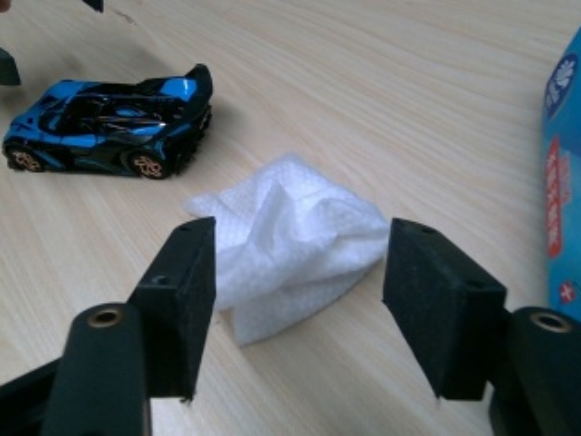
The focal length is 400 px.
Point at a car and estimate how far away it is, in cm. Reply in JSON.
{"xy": [122, 129], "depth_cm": 22.4}
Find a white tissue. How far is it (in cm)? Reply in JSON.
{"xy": [302, 235], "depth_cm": 15.5}
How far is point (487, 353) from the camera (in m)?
0.072
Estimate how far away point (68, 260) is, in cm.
20.6
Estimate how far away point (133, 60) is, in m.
0.323
